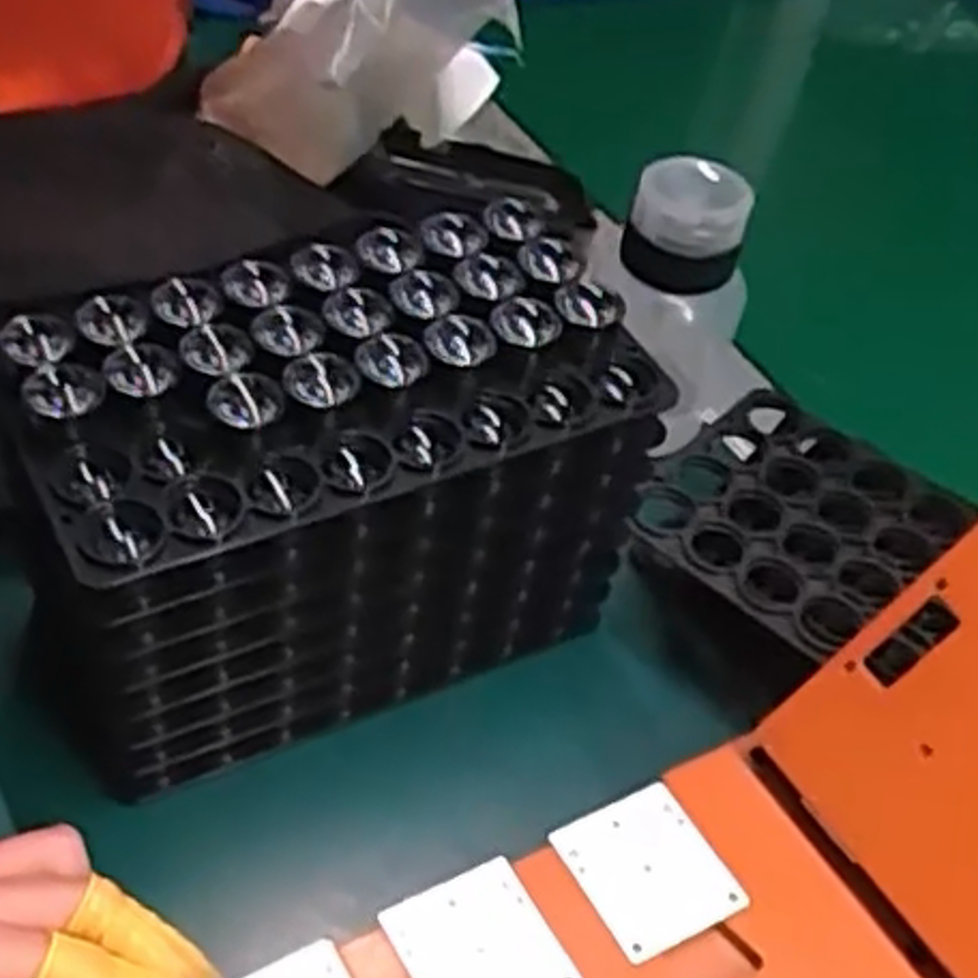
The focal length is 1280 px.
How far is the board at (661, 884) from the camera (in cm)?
39.5
